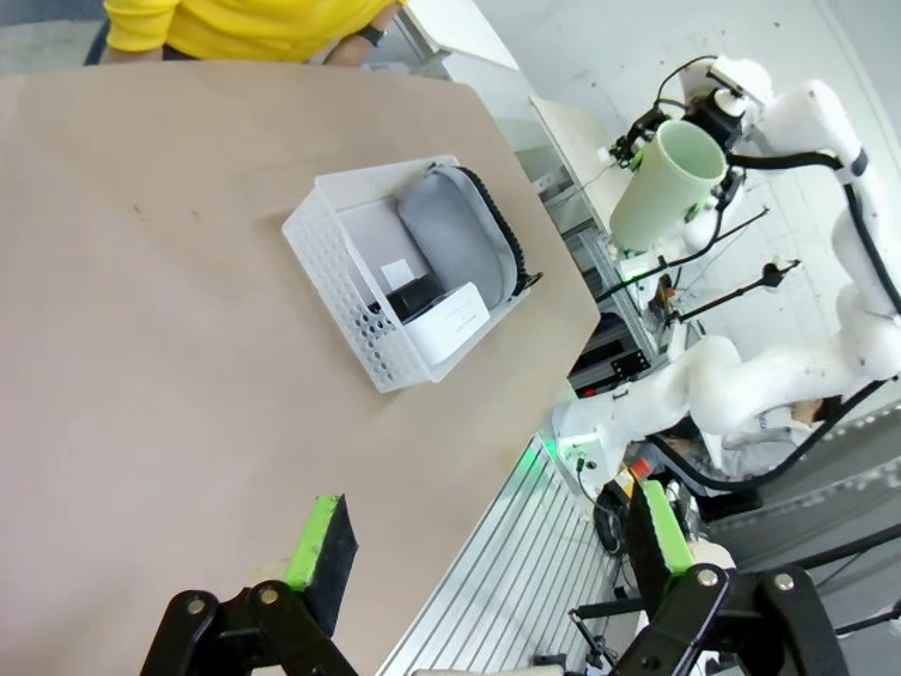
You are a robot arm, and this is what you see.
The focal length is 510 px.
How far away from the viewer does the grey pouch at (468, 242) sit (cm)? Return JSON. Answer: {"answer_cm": 61.0}
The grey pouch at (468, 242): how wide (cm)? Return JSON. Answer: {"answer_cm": 10.4}
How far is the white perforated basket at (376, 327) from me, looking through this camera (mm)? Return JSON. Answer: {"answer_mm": 460}
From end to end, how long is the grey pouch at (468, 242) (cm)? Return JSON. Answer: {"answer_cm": 18.0}
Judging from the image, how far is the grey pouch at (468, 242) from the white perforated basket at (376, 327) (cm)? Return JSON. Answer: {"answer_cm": 20.5}
